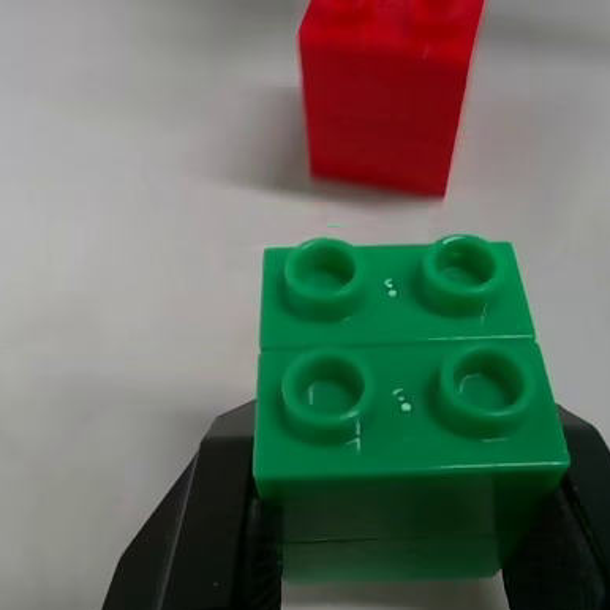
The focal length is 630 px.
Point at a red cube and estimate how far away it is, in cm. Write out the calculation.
Location: (384, 62)
Edge pixels: (302, 72), (463, 98)
Size in the image = sqrt((463 - 302)**2 + (98 - 72)**2) = 163 px
Physical size ~ 3.1 cm
Depth = focal length * physical size / size in the image = 630 * 3.1 / 163 = 12.0 cm
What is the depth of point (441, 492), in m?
0.072
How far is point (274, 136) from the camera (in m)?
0.151
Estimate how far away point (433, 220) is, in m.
0.138
